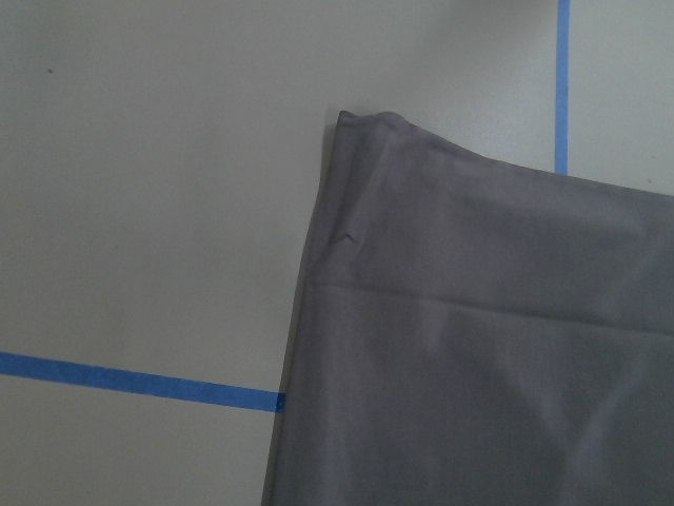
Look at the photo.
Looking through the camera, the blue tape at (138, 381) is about 24.4 cm away.
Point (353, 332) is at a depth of 27.4 cm.
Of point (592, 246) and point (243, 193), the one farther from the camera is point (592, 246).
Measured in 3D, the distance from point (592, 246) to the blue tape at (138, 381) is 29.0 cm.
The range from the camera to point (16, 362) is 23.4 cm.
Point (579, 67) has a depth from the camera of 36.4 cm.
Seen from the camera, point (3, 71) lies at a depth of 26.5 cm.
